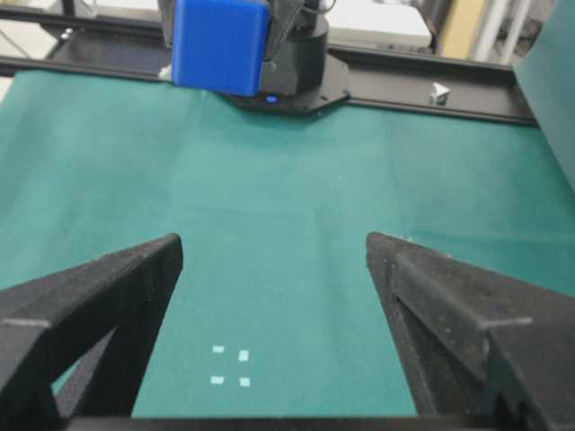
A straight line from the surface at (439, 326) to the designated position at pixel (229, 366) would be 380 mm long.
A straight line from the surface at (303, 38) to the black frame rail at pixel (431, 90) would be 227 mm long.
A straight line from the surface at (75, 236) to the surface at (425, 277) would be 477 mm long.
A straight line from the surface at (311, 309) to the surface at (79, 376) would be 411 mm long.
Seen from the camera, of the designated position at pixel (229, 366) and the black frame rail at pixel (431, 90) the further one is the black frame rail.
